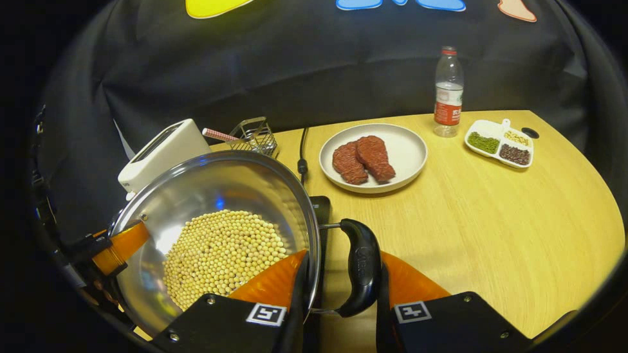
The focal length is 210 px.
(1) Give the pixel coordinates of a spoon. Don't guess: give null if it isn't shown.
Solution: null
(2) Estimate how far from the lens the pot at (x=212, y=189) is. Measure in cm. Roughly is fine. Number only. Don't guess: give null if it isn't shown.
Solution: 24
